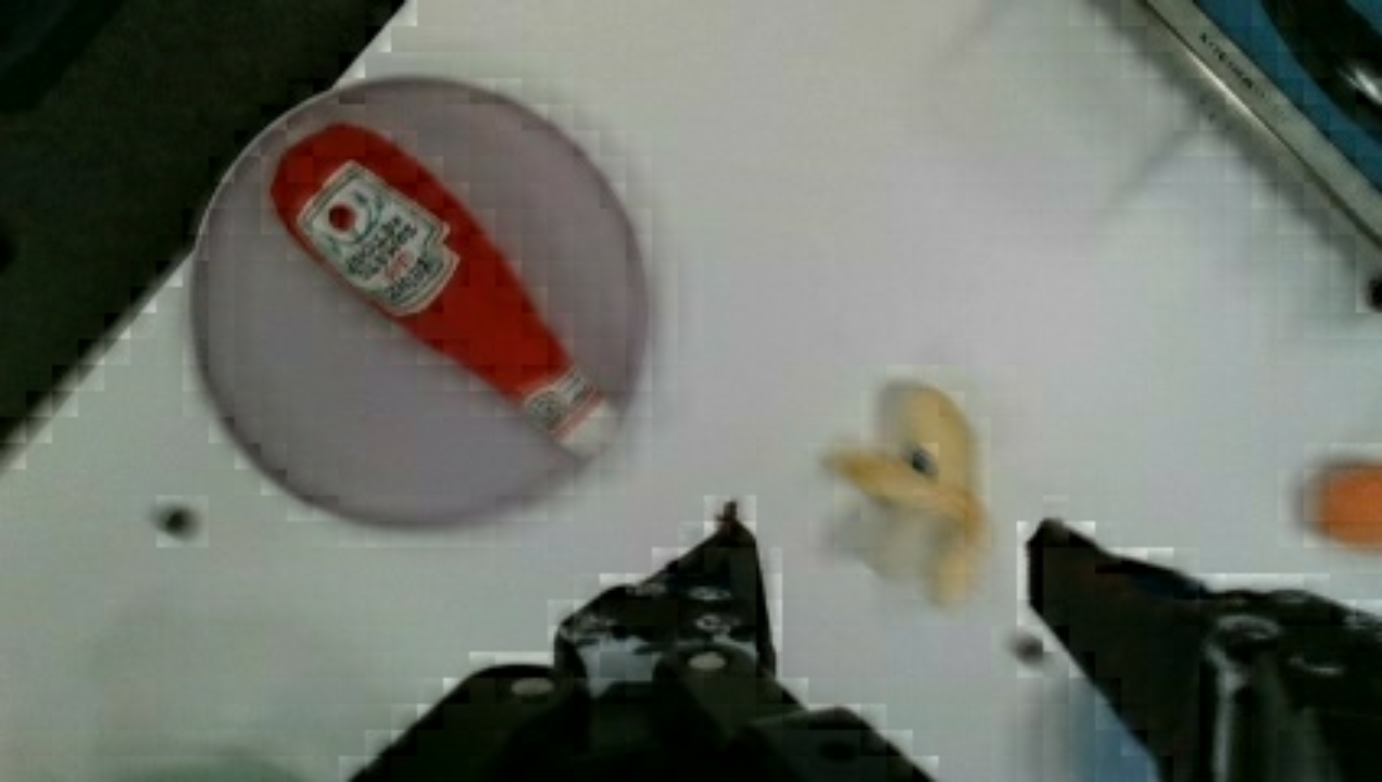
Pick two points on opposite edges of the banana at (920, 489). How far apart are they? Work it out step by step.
Real span ~ 10.9 cm
Edge pixels: (884, 418), (973, 589)
Apparent span = sqrt((973 - 884)**2 + (589 - 418)**2) = 193 px
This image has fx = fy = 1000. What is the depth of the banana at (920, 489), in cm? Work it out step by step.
Distance = focal length * real span / apparent span = 1000 * 10.9 / 193 = 56.5 cm
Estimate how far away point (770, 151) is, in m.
0.564
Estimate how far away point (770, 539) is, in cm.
56.8
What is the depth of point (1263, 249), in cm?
58.5
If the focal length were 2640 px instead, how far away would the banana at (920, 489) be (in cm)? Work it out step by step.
Distance = focal length * real span / apparent span = 2640 * 10.9 / 193 = 149.1 cm
